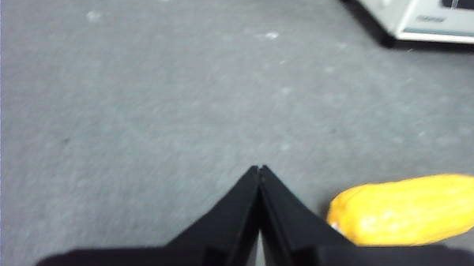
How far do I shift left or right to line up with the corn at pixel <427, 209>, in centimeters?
10.3 centimeters to the right
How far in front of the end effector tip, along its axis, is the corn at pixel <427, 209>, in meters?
0.081 meters
